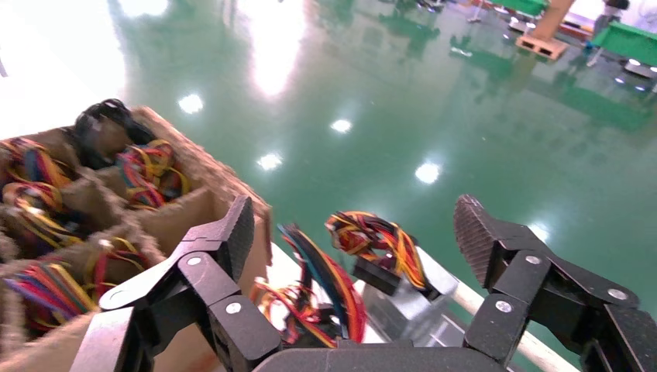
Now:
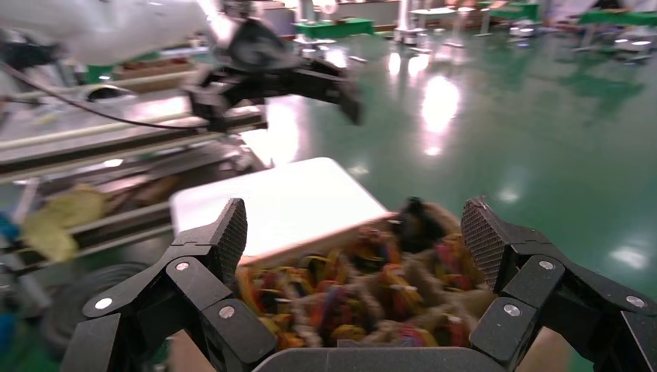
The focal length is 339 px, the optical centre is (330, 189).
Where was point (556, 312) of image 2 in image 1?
on the gripper
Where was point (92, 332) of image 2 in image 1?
on the gripper
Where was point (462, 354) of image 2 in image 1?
on the gripper
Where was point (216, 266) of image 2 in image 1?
on the gripper
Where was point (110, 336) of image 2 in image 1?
on the gripper
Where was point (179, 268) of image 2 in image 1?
on the gripper
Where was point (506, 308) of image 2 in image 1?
on the gripper
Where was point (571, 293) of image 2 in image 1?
on the gripper
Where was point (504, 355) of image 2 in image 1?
on the gripper
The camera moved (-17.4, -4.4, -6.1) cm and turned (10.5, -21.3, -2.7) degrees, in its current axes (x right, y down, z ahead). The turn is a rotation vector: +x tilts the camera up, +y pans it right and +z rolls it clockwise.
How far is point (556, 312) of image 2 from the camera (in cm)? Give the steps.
Same point in image 1: it moves with the camera, so can't triangulate
Depth ~ 9.6 cm
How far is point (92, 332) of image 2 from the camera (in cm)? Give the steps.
Same point in image 1: it moves with the camera, so can't triangulate
Depth ~ 7.5 cm
